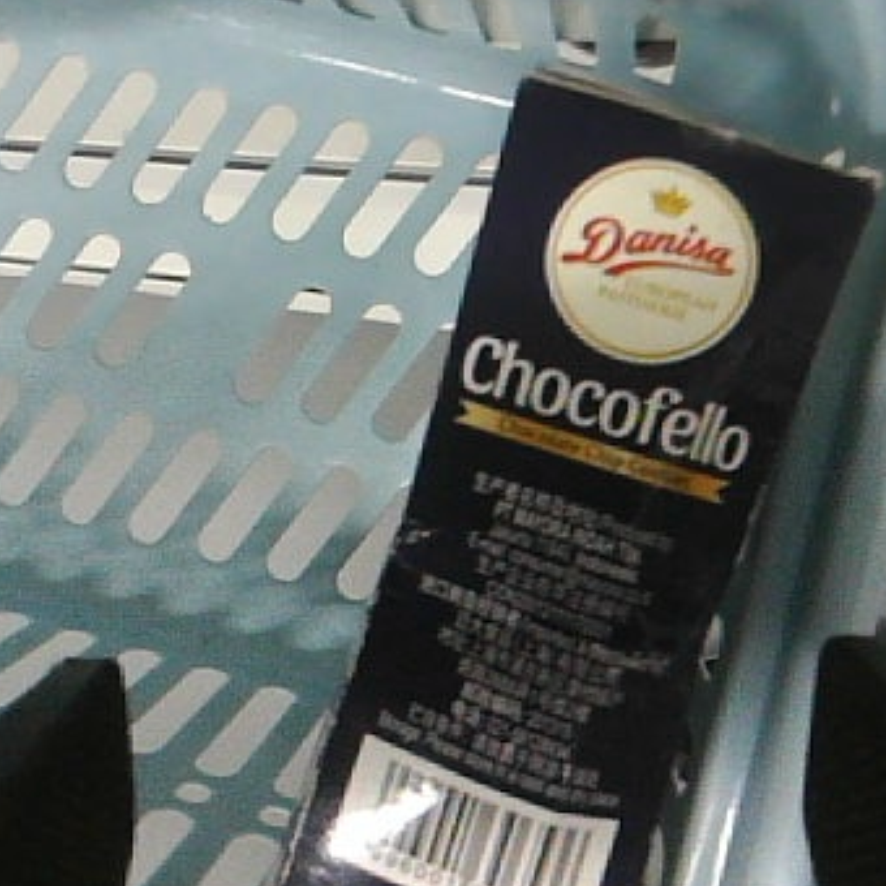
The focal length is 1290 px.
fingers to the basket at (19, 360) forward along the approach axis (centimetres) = 20
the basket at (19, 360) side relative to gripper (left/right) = left
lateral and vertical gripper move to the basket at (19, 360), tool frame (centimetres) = left 11 and down 3
